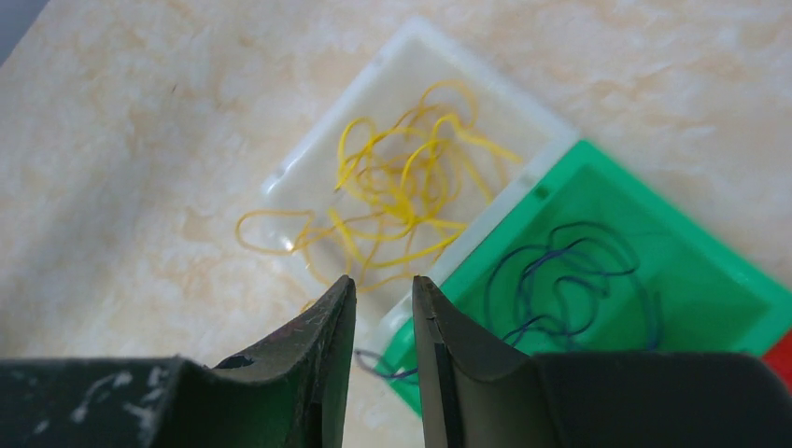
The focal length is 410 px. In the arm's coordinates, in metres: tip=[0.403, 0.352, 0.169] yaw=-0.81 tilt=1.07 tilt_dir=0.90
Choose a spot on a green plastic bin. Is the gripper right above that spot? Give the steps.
Green plastic bin: at (724, 307)
Where the gripper would land: (437, 293)
Error right in the picture ≈ 0.152 m
Error up in the picture ≈ -0.010 m
Picture right, in the arm's axes = (cos(yaw), sin(yaw)) = (cos(-0.81), sin(-0.81)) = (0.689, -0.724)
Picture up, in the arm's axes = (-sin(yaw), cos(yaw)) = (0.724, 0.689)
Move = error right × picture right + error up × picture up = 0.152 × (0.689, -0.724) + (-0.010) × (0.724, 0.689) = (0.097, -0.117) m
New position = tip + move = (0.403, 0.352) + (0.097, -0.117) = (0.500, 0.235) m
Length of the move = √(0.097² + (-0.117)²) = 0.152 m
Lined up (within 0.02 m)? 0.152 ≥ 0.02, so no
